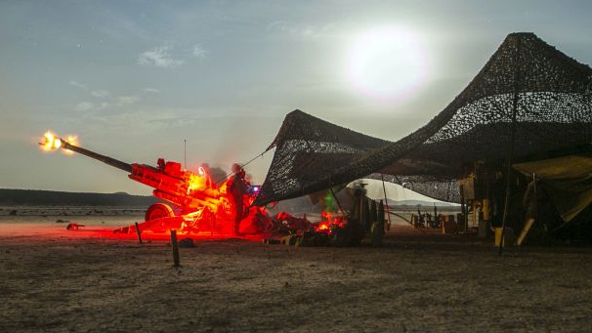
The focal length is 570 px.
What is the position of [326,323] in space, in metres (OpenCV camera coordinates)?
(0.36, 1.84, 6.72)

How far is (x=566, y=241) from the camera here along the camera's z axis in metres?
20.8

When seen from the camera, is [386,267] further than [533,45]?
No

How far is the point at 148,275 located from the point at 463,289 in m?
5.69

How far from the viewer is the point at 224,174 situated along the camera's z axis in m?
29.0

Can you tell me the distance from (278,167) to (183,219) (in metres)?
5.10

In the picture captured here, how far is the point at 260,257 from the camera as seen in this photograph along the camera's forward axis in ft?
48.2

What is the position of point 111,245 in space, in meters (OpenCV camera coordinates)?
(-5.87, 2.53, 17.98)

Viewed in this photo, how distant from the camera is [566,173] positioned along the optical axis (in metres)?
17.6

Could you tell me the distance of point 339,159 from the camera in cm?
2229

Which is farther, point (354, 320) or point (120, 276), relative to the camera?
point (120, 276)

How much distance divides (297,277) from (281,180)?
35.6 feet

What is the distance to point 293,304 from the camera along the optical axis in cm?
798

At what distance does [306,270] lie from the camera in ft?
39.2

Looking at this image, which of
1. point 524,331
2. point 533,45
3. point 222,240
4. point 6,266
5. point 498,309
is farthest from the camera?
point 222,240

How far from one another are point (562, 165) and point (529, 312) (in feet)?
40.4

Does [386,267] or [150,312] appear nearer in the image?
[150,312]

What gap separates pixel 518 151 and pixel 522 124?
2.54 metres

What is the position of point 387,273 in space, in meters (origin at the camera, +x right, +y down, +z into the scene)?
(1.79, 2.12, 11.37)

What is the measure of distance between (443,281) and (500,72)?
807 cm

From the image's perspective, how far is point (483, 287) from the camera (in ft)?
31.4

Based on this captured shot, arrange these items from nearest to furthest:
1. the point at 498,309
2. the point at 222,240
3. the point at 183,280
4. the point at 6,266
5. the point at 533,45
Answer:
the point at 498,309, the point at 183,280, the point at 6,266, the point at 533,45, the point at 222,240

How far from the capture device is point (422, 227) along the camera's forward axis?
33395 millimetres
